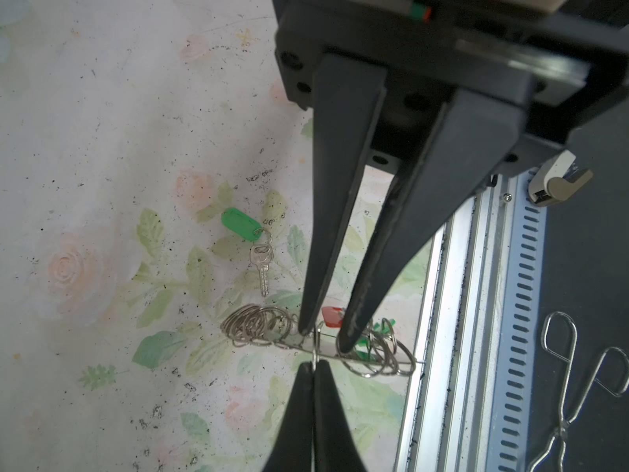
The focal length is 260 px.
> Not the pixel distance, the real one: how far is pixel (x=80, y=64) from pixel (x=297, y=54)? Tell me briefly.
The direct distance between pixel (x=80, y=64) and pixel (x=297, y=54) works out to 40.3 centimeters.
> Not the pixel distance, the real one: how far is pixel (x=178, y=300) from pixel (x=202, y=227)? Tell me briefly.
The direct distance between pixel (x=178, y=300) and pixel (x=202, y=227) works out to 7.7 centimeters.
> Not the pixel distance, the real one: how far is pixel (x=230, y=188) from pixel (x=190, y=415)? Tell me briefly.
The direct distance between pixel (x=230, y=188) and pixel (x=190, y=415) works out to 22.3 centimeters.
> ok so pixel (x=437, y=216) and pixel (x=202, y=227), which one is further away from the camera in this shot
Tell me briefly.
Between pixel (x=202, y=227) and pixel (x=437, y=216), the one that lies farther from the camera is pixel (x=202, y=227).
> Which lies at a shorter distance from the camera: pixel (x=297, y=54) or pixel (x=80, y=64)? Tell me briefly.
Comparing pixel (x=297, y=54) with pixel (x=80, y=64), the nearer to the camera is pixel (x=297, y=54).
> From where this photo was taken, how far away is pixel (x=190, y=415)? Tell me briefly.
The camera is separated from pixel (x=190, y=415) by 26.9 centimeters.
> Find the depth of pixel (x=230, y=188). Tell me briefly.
Along the camera's viewing axis, pixel (x=230, y=188) is 30.6 centimeters out.
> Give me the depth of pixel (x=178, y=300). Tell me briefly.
The distance from the camera to pixel (x=178, y=300) is 28.5 centimeters.
